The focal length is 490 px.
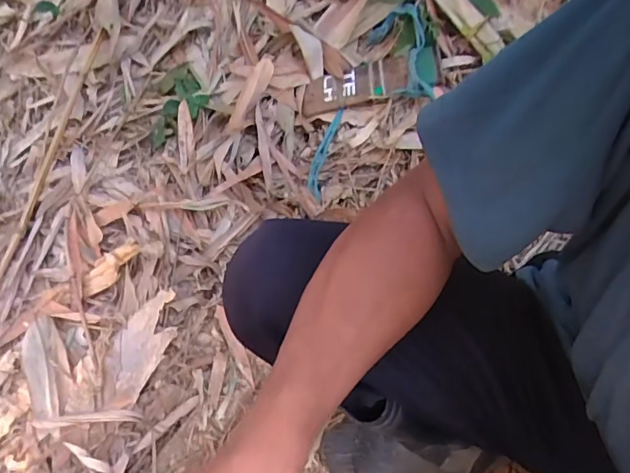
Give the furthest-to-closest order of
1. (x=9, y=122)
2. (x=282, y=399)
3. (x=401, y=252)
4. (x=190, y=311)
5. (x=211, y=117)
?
(x=9, y=122) > (x=211, y=117) > (x=190, y=311) > (x=401, y=252) > (x=282, y=399)

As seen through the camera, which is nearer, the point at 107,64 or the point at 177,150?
the point at 177,150

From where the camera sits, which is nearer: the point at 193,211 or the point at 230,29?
the point at 193,211

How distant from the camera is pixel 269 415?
0.965 feet

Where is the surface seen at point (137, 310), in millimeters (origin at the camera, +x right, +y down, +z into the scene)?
(-290, 121, 804)

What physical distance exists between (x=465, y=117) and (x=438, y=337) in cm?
21.3

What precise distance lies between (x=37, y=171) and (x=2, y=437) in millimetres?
490

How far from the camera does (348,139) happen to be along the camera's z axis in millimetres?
881

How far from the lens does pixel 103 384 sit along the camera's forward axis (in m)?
0.710

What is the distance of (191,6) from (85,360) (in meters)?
0.788

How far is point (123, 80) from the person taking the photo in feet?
3.408

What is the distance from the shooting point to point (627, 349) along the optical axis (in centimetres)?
26.9

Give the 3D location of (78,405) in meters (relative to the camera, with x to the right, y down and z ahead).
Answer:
(-0.335, 0.238, 0.698)

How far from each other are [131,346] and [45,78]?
26.67 inches

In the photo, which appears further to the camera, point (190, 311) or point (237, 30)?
point (237, 30)

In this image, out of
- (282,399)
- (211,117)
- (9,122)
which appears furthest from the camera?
(9,122)

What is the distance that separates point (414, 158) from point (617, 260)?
0.579 metres

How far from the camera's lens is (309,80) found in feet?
3.060

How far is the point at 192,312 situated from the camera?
31.12 inches

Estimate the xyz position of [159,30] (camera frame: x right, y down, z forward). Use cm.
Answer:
(-34.4, -45.5, 109.0)

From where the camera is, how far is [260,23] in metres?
0.991

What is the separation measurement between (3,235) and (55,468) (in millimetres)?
442

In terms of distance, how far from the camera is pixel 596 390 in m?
0.352
